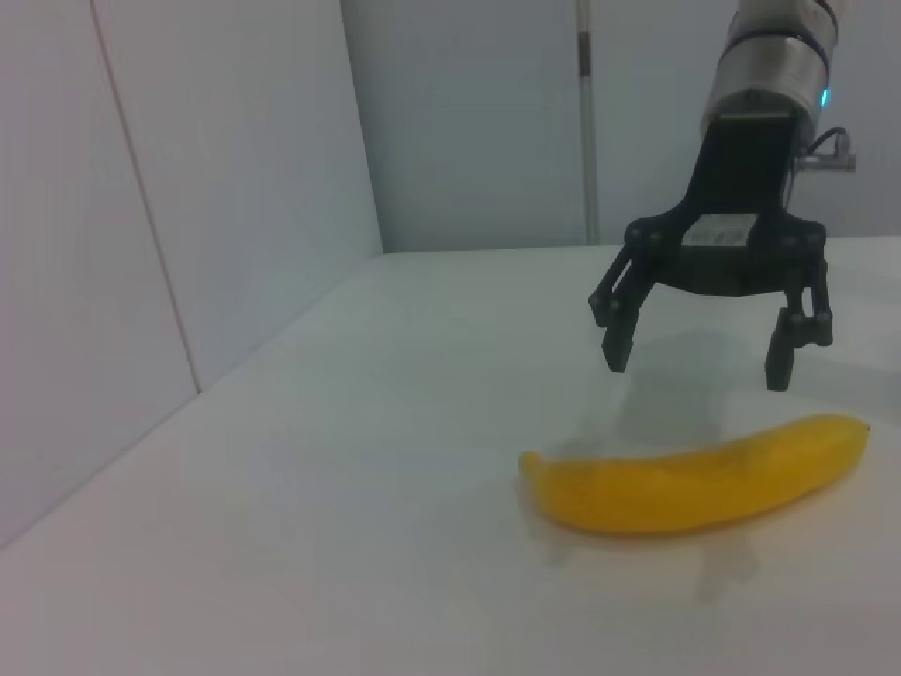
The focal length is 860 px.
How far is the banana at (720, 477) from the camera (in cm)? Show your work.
Real span ≈ 16.7 cm
Endpoints: (533, 501), (857, 460)
Span in the image = √((857 − 533)² + (501 − 460)²) = 327 px
Distance = focal length × real span / span in the image = 860 × 16.7 / 327 = 43.9 cm
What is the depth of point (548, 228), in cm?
92.8
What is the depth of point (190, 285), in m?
0.644
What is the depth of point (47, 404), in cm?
51.9
